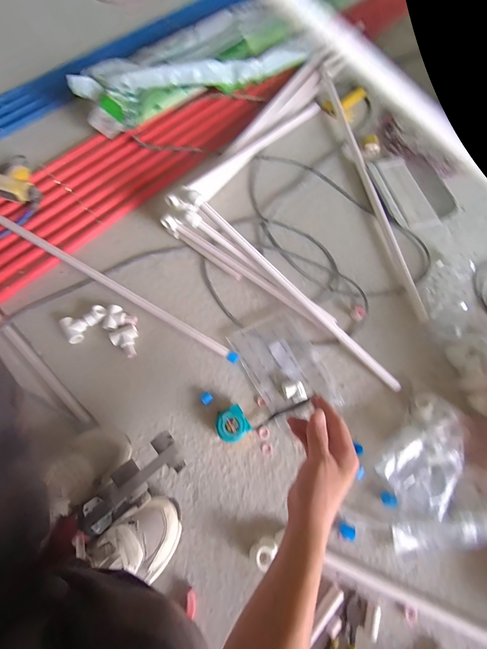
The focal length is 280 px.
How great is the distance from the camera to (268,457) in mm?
560

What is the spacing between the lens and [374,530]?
0.513 meters

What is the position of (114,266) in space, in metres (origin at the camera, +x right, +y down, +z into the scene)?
(-0.318, -0.142, 0.693)

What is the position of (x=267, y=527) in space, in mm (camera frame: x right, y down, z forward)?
(44, 373, 519)

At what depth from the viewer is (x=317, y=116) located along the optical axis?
879 millimetres

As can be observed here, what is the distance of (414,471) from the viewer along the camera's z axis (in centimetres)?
50.8

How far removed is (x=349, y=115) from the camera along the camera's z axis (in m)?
0.897

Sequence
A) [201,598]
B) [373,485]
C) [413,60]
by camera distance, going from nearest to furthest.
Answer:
[201,598], [373,485], [413,60]

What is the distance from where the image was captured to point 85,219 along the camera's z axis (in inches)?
28.50

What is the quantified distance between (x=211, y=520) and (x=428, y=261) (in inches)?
30.40

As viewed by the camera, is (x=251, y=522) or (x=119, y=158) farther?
(x=119, y=158)

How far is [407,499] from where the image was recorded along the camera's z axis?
50.3cm

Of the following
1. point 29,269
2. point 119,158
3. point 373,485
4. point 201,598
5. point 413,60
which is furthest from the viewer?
point 413,60

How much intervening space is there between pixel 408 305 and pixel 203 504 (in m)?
0.626

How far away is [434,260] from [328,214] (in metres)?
0.292

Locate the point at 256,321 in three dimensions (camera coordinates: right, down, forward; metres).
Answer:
(0.030, -0.006, 0.649)

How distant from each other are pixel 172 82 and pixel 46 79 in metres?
0.416

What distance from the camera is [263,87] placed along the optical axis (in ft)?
2.949

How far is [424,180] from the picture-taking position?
772mm

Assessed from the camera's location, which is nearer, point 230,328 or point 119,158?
point 230,328

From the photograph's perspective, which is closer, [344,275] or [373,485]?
[373,485]

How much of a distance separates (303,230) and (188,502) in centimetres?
68.0

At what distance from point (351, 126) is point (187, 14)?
2.580 feet
